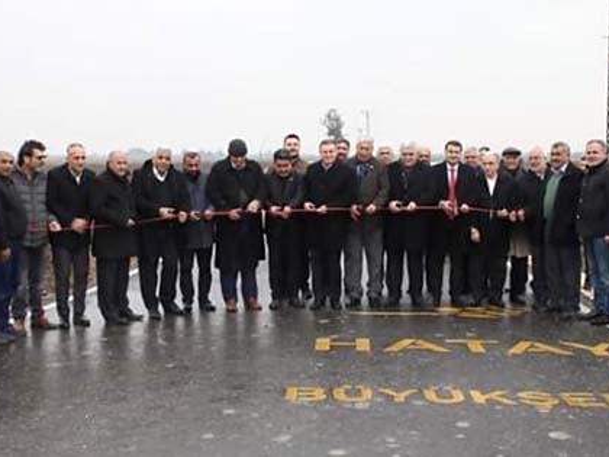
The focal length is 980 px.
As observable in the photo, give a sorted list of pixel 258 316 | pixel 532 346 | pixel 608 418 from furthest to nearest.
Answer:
pixel 258 316
pixel 532 346
pixel 608 418

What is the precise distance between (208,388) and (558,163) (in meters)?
5.36

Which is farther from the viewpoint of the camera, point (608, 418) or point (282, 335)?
point (282, 335)

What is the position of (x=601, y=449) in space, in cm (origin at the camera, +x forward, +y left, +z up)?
(604, -186, -138)

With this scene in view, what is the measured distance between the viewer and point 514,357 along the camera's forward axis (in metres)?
8.72

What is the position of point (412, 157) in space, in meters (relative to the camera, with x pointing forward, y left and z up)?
(11.72, -1.30, 0.86)

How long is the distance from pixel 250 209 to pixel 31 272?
8.30 feet

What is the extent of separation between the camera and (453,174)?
11.6m

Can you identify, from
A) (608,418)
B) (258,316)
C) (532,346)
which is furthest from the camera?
(258,316)

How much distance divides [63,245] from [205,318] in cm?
174

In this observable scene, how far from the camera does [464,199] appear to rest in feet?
37.9

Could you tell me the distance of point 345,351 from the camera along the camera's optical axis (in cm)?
902

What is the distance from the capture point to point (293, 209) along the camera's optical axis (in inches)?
450

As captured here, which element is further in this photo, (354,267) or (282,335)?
(354,267)

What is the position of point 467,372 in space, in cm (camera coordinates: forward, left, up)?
(817, -137, -121)

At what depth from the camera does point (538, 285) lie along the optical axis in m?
11.6

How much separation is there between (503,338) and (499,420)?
9.86 feet

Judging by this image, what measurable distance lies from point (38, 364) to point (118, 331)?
1.66 metres

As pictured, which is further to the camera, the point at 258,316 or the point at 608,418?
the point at 258,316

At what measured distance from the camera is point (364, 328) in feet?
33.6

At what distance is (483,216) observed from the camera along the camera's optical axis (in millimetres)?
11572

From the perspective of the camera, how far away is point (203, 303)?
11588 millimetres

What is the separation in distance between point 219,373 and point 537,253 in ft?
16.3
